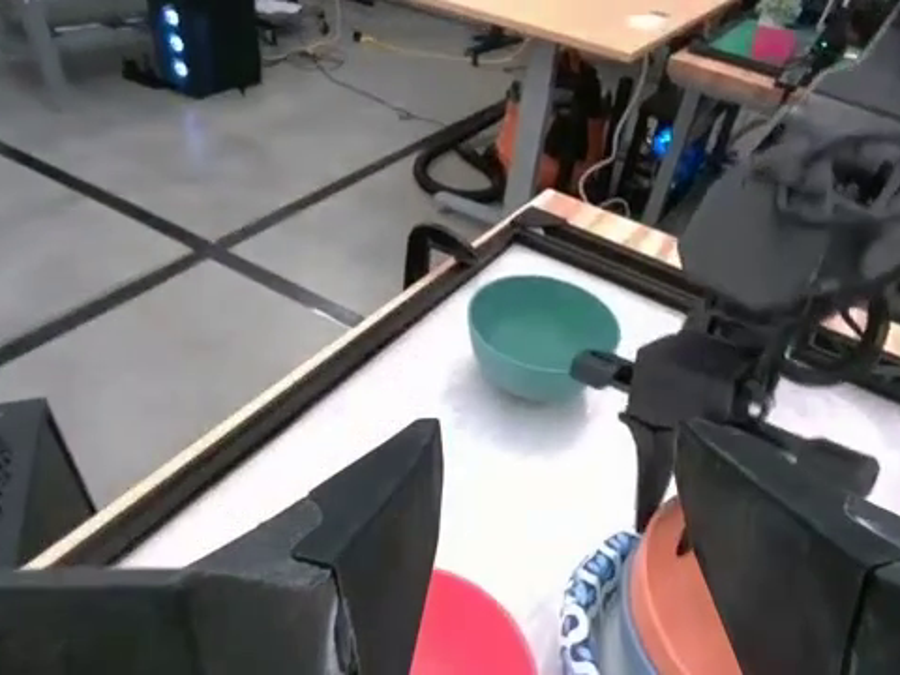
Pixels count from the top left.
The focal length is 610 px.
Depth aside, aligning with the red bowl seen at (469, 636) needs a move of 3 cm left and 25 cm down.
Ignoring sideways offset, the red bowl seen at (469, 636) is ahead of the fingertips along the approach axis by 20 cm.
